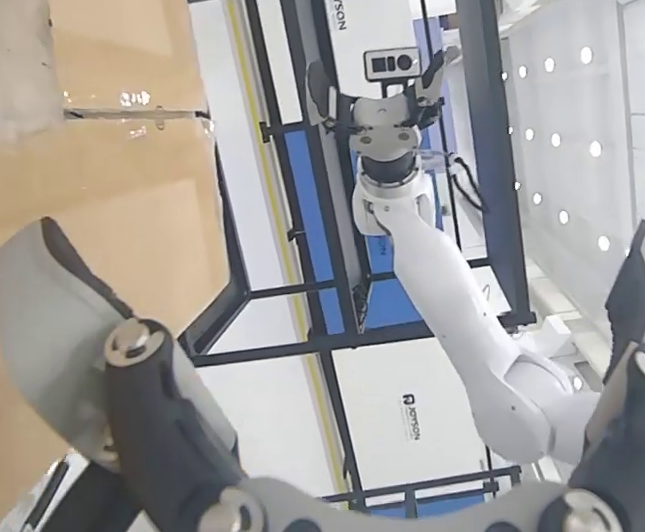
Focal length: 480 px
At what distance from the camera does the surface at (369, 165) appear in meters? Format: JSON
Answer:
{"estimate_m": 0.5}
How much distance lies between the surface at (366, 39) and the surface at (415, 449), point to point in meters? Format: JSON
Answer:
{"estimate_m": 2.9}
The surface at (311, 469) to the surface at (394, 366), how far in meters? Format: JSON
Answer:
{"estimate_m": 0.8}
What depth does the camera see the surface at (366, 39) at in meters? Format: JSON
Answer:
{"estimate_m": 2.8}
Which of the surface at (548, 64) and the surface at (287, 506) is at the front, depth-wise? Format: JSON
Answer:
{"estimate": "surface at (287, 506)"}
